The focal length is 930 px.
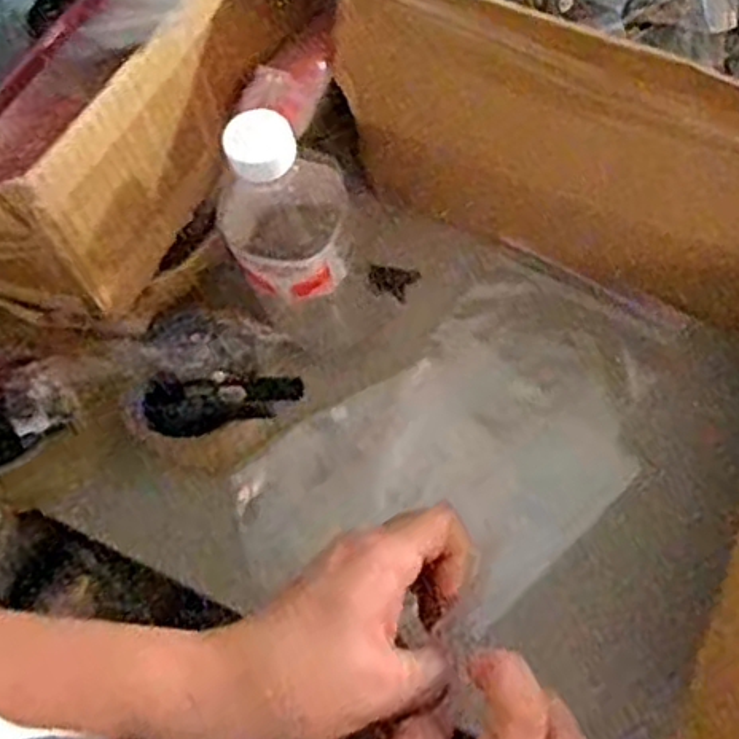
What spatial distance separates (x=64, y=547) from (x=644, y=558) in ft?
1.132

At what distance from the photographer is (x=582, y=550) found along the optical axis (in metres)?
0.582

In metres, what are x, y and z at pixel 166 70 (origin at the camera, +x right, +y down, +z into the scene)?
(-0.096, -0.144, 0.446)

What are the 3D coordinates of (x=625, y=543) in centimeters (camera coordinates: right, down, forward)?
(15.6, 10.1, 57.4)

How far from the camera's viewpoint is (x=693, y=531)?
1.844 feet

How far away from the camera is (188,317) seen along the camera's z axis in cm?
57.9

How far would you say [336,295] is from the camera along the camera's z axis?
2.088 ft

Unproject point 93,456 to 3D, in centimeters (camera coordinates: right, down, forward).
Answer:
(-15.8, 4.4, 60.6)

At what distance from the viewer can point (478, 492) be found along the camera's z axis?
2.004ft

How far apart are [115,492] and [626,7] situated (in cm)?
41.6

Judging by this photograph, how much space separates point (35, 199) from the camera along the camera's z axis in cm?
42.0

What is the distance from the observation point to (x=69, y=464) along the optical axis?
1.986 ft

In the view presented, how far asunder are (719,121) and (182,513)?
39.5 cm

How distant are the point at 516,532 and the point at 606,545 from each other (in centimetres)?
5.5

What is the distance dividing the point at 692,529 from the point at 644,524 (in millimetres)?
28

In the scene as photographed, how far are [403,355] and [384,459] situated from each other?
0.066 metres

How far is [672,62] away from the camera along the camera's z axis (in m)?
0.406

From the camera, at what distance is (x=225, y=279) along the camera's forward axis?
57.3 cm
